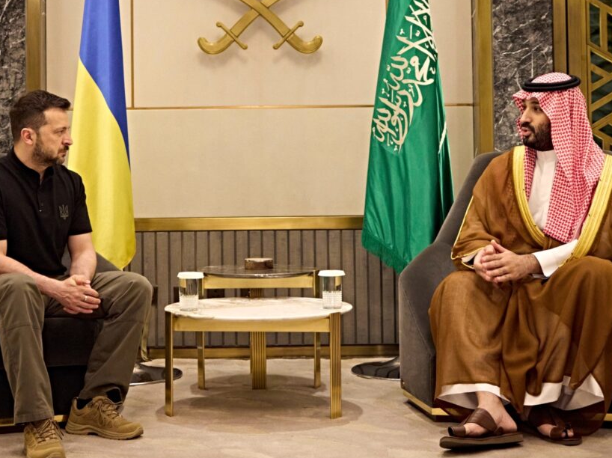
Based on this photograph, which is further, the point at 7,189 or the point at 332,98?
the point at 332,98

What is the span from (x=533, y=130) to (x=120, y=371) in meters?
1.73

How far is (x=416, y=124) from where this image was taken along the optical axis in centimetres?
398

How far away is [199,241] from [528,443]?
7.55 feet

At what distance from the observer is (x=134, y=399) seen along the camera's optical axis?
11.3ft

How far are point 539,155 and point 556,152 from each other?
132mm

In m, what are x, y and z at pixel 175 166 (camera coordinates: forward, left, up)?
(4.58, 0.71, 0.34)

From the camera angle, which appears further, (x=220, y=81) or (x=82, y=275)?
(x=220, y=81)

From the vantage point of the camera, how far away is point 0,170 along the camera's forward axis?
291 centimetres

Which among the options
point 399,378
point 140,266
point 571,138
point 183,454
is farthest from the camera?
point 140,266

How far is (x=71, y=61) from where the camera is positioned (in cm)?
461

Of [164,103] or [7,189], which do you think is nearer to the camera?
[7,189]

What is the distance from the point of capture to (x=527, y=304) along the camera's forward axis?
9.29 ft

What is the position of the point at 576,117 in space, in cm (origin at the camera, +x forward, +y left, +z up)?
(306, -99, 41)

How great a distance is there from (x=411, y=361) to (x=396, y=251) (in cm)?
91

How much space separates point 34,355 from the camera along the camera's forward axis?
2649 mm

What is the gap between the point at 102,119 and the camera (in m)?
4.01

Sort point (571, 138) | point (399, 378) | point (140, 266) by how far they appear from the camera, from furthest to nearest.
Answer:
1. point (140, 266)
2. point (399, 378)
3. point (571, 138)

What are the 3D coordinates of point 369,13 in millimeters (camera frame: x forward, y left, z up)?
(4542, -343, 1170)

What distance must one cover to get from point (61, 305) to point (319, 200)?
1945 mm

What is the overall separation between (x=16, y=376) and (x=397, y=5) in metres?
2.46

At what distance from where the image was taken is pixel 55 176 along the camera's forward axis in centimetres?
304

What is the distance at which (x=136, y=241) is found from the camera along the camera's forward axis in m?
4.50
